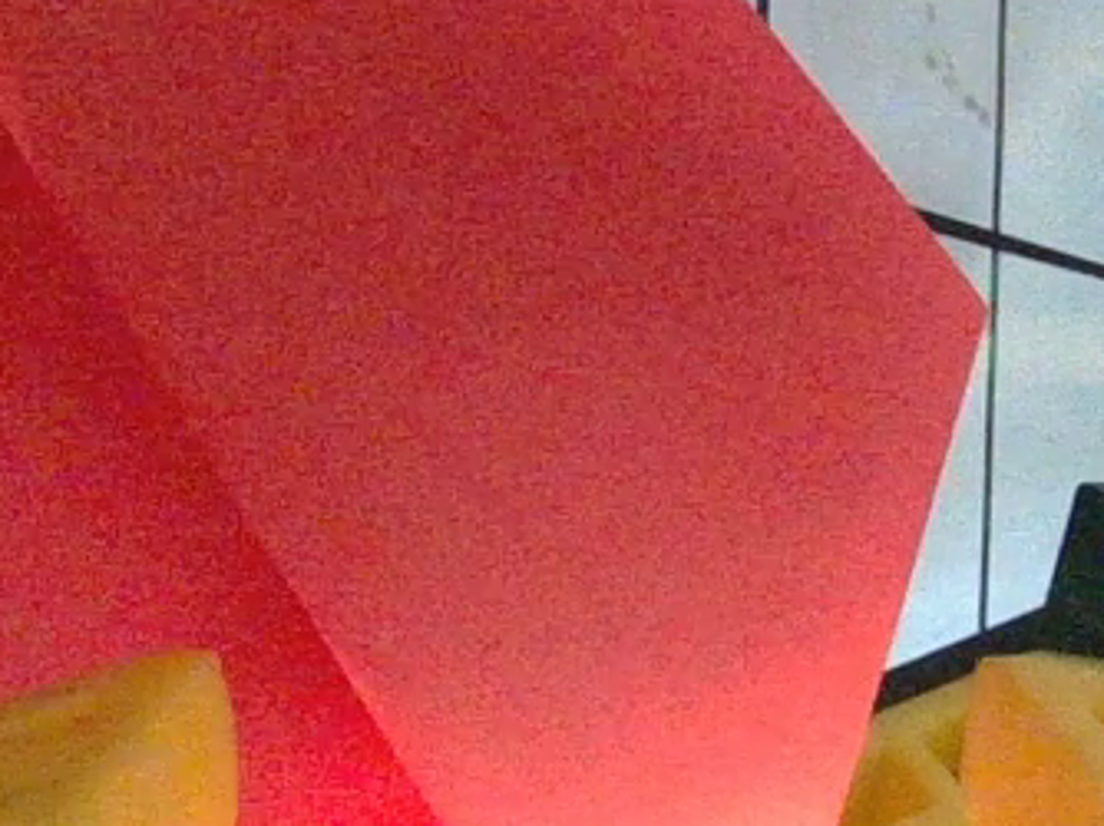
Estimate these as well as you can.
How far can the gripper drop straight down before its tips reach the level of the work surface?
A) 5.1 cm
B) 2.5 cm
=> A
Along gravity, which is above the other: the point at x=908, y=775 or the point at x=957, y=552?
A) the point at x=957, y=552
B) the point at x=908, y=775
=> B
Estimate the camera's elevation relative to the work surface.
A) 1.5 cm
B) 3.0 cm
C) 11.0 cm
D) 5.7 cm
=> C
